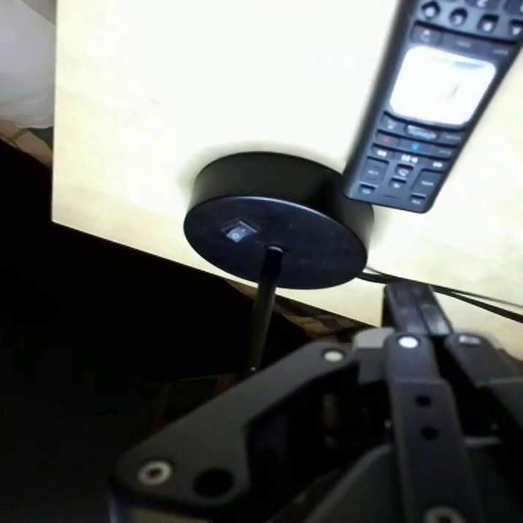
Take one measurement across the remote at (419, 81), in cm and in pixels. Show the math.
Actual span ~ 4.6 cm
Opposite edges: (383, 61), (479, 116)
Span in the image = sqrt((479 - 383)**2 + (116 - 61)**2) = 111 px
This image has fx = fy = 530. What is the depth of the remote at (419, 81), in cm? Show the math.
Distance from the camera = focal length * actual span / span in the image = 530 * 4.6 / 111 = 22.0 cm
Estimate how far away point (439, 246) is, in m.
0.363
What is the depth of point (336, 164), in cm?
30.1
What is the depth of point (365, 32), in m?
0.220
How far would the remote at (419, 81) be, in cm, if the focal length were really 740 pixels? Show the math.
Distance from the camera = focal length * actual span / span in the image = 740 * 4.6 / 111 = 30.7 cm
